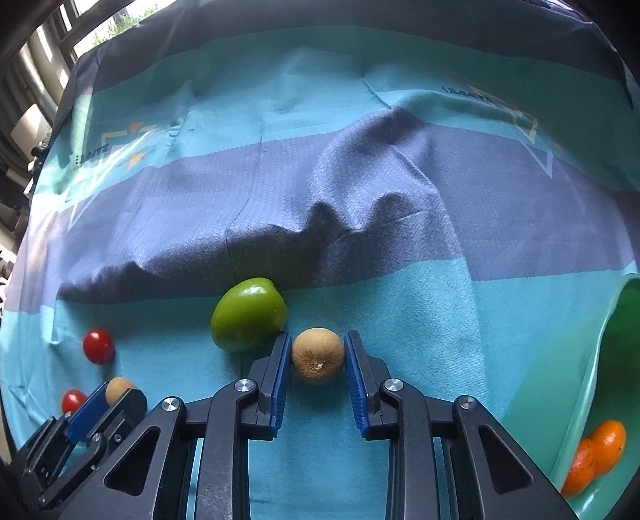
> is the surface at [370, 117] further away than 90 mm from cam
Yep.
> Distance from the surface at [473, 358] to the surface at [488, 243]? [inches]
The distance is about 3.7 in.
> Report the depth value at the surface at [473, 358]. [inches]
Around 3.4 in.
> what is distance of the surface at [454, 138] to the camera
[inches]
Maybe 7.7 in.
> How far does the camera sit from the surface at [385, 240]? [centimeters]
That's 12.4 cm.
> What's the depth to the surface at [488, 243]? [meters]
0.144 m or so.
